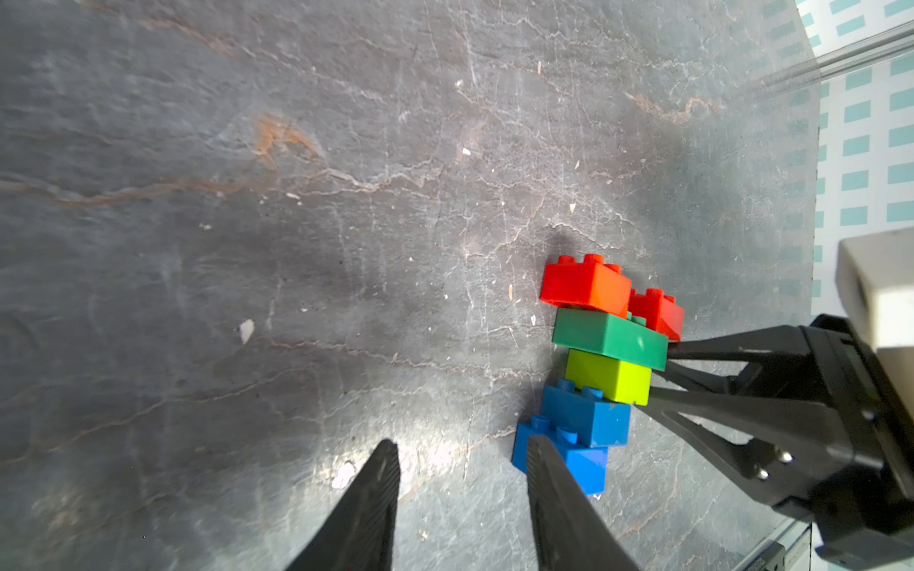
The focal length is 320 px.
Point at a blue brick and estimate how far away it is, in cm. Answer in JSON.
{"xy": [576, 409], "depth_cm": 15.7}
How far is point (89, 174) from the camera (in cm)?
8.1
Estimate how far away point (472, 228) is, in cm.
14.8
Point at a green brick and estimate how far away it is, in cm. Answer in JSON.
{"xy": [595, 331], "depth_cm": 15.7}
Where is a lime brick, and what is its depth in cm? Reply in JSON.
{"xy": [610, 375], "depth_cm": 16.2}
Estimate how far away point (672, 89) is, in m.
0.256
